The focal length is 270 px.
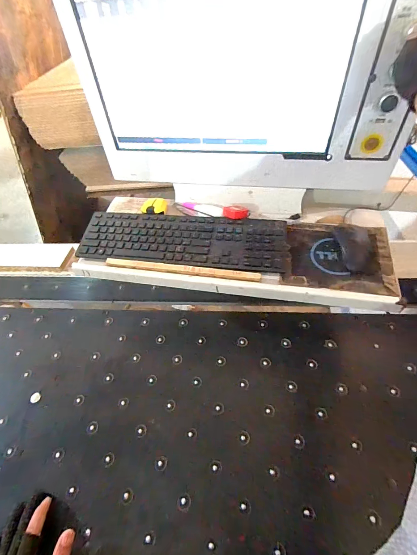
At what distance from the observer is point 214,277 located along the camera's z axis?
52.5 centimetres

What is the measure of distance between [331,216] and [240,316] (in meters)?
0.308

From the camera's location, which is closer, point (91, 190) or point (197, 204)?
point (197, 204)

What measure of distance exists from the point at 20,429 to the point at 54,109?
1586mm

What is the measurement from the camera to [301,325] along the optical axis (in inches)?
25.47

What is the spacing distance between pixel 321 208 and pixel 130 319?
52.9cm

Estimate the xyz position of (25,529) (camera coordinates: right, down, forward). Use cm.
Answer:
(-28.6, 39.3, 42.5)

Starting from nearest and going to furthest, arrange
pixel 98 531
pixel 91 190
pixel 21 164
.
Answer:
pixel 98 531
pixel 21 164
pixel 91 190

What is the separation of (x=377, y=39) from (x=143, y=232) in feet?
1.644

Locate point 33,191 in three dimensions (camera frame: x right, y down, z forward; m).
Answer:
(-1.051, -0.515, 1.639)

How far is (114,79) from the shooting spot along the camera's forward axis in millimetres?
521

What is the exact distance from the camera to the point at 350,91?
451mm

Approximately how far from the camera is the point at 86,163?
1760 millimetres

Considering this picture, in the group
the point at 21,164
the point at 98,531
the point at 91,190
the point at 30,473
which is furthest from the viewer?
the point at 91,190

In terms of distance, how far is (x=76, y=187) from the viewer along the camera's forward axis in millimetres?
1812

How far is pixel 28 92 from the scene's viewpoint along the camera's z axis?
1351 mm

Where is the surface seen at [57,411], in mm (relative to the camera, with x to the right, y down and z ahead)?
(-316, 282, 571)

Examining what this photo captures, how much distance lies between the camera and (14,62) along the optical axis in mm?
1318

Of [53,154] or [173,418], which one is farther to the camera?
[53,154]

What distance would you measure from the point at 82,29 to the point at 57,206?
61.26 inches

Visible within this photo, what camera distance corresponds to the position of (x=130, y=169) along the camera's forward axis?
25.25 inches

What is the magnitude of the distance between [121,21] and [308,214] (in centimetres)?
48.7

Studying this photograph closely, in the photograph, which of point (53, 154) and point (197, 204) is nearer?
point (197, 204)
